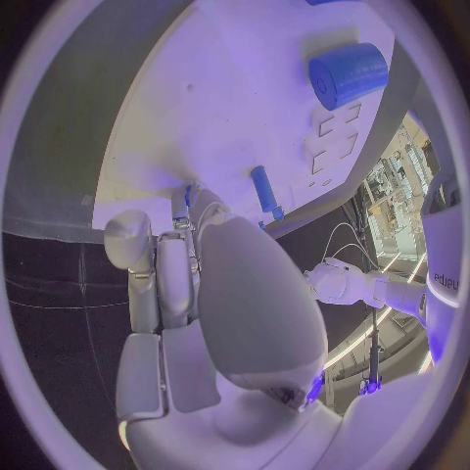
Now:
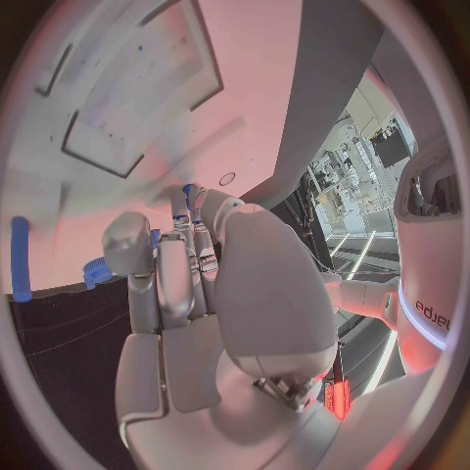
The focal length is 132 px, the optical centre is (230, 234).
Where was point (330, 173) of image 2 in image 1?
[384, 183]
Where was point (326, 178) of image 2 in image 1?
[380, 188]
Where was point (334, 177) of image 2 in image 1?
[388, 187]
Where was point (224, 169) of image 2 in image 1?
[326, 177]
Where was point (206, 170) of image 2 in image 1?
[321, 176]
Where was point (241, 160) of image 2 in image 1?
[334, 172]
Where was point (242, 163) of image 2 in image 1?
[334, 174]
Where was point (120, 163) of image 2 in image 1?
[315, 167]
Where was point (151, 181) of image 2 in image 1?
[302, 176]
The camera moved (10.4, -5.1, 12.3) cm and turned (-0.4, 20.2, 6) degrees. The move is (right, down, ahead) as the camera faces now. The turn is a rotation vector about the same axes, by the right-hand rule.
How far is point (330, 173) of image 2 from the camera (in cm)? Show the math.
Same point in image 1: (384, 183)
Lens distortion: too large to triangulate
Estimated depth ≈ 244.8 cm
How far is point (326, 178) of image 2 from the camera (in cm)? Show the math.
Same point in image 1: (380, 188)
Lens distortion: too large to triangulate
Estimated depth ≈ 253.1 cm
